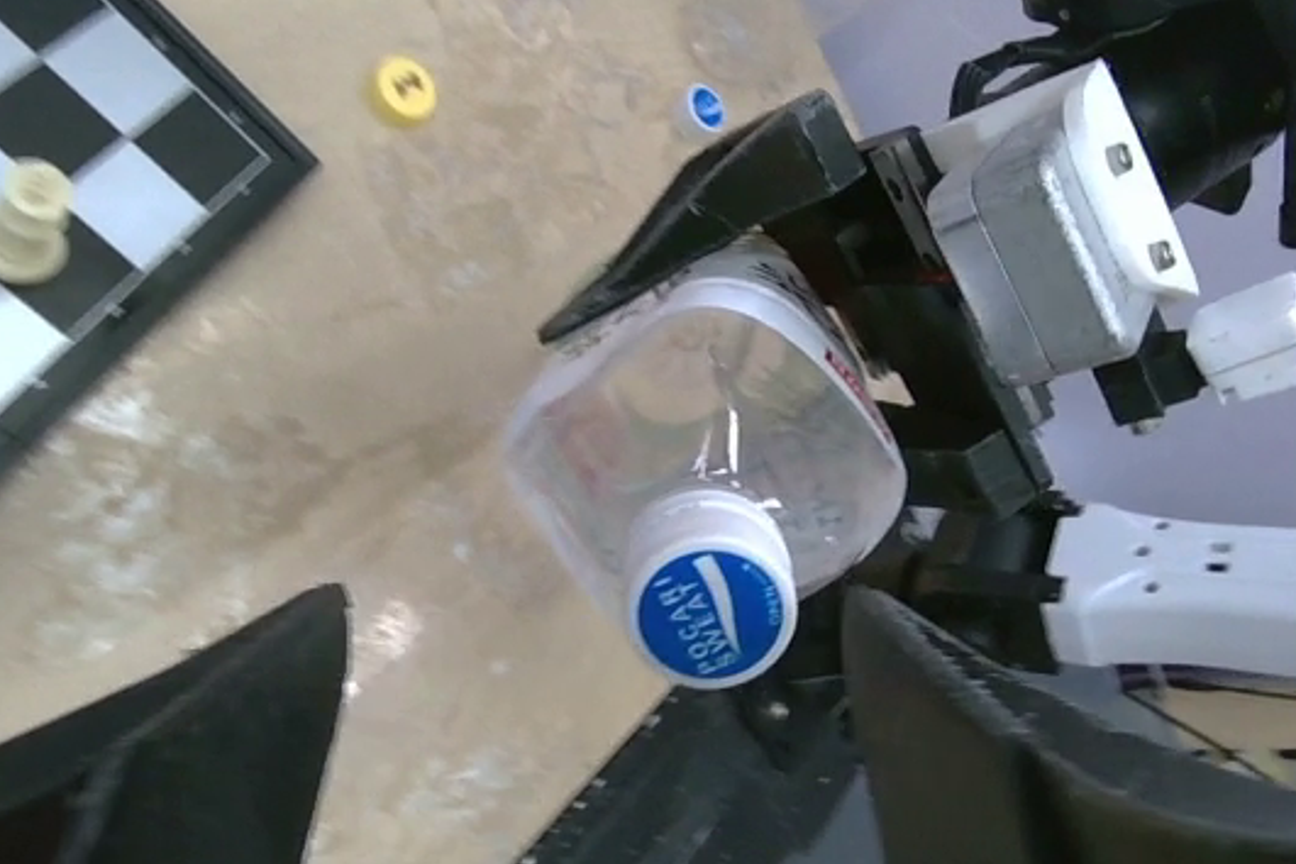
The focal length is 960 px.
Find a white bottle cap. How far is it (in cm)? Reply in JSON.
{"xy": [709, 562], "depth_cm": 15.8}
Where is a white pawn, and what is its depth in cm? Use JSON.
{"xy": [20, 245], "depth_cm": 29.4}
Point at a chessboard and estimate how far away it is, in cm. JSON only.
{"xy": [3, 42], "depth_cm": 31.9}
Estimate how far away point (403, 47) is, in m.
0.45
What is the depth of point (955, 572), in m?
0.45
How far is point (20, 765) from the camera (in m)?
0.08
